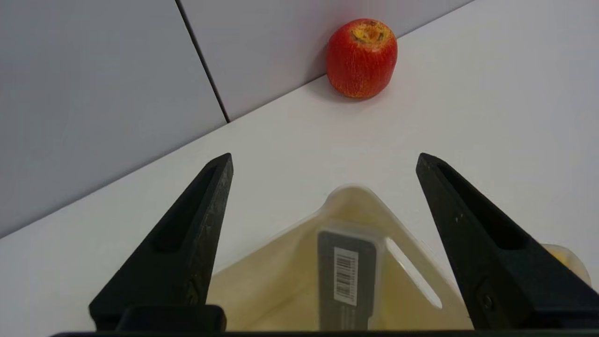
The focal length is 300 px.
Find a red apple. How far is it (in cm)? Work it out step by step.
Position in the image: (362, 43)
Edges: (354, 97), (367, 19)
Span in the image = √((367 - 354)² + (97 - 19)²) = 79 px
True span ≈ 8.2 cm
Depth = focal length × true span / span in the image = 300 × 8.2 / 79 = 31.1 cm
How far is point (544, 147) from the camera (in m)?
0.299
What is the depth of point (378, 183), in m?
0.296
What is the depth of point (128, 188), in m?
0.318
